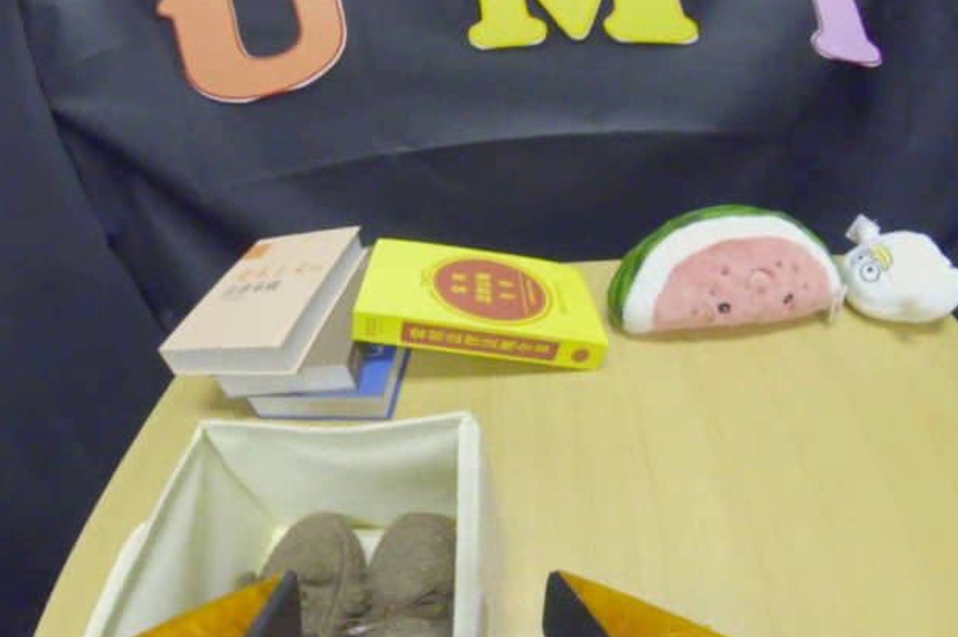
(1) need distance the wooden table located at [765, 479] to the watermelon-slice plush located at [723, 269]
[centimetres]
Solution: approx. 26.1 centimetres
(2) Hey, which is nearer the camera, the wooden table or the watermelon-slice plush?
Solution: the wooden table
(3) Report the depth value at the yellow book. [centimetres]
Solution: approx. 53.2 centimetres
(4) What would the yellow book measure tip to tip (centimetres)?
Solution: approx. 26.8 centimetres
